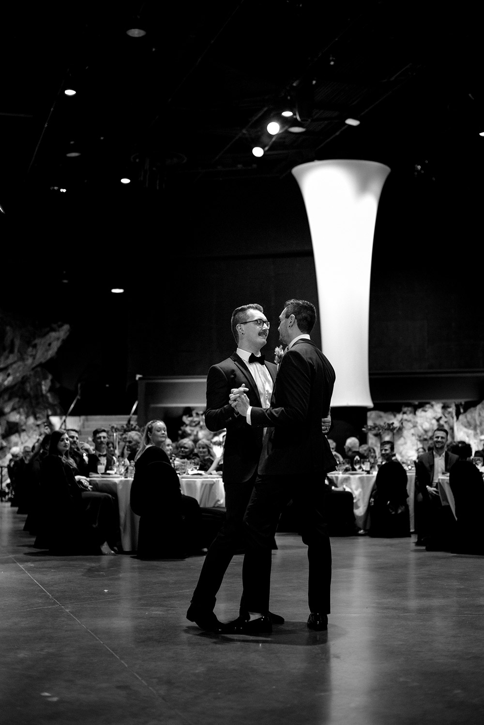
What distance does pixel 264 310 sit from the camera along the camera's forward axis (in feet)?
50.2

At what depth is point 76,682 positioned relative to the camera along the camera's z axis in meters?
2.94

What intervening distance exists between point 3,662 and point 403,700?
1541mm

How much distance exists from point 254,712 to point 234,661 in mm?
655

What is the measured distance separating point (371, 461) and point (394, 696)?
737 cm

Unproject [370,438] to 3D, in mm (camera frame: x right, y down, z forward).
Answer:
(2092, 1232, 13547)

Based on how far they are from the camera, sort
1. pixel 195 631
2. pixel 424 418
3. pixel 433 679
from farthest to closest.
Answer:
pixel 424 418 > pixel 195 631 > pixel 433 679

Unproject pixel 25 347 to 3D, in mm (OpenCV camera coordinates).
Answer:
(-5077, -352, 19625)

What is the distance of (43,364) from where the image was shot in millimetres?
20375

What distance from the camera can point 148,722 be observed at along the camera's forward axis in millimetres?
2473

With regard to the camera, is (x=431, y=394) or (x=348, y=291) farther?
(x=431, y=394)

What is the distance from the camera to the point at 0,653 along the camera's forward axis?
11.1ft

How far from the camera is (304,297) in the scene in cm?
1463

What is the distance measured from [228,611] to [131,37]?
22.3 ft

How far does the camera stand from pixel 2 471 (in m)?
18.3

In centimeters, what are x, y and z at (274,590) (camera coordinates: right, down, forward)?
(20, 140, 511)

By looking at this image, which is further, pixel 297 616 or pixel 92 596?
pixel 92 596

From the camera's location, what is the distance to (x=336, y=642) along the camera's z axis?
3564 millimetres

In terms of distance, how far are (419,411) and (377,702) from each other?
1164cm

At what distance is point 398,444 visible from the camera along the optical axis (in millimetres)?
13695

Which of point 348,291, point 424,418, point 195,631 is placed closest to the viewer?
point 195,631

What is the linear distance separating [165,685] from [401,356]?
11919 millimetres

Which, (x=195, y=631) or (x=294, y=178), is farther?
(x=294, y=178)
